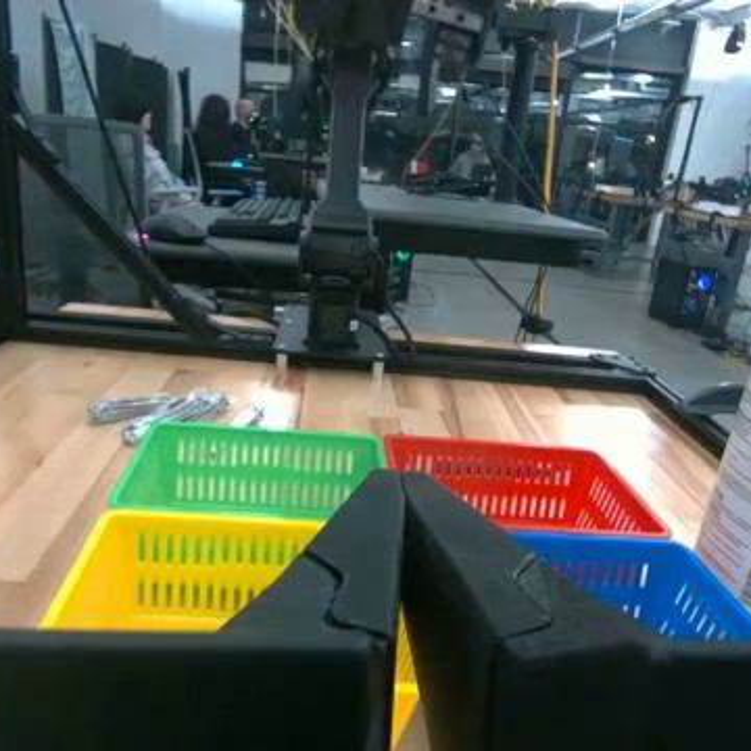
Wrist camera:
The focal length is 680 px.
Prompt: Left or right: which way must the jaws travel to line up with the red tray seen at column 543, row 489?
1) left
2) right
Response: 2)

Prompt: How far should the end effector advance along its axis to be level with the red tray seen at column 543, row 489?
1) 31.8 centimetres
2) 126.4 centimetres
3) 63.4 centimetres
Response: 1)

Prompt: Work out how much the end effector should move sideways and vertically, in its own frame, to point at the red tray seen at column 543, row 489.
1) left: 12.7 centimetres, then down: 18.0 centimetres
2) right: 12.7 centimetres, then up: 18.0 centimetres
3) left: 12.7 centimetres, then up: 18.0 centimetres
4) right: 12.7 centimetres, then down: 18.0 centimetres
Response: 4)

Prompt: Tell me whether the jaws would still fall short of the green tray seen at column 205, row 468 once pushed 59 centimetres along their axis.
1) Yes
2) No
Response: 2)

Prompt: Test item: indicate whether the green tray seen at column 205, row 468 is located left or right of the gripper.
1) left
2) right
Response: 1)

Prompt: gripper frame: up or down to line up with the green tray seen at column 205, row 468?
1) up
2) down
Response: 2)

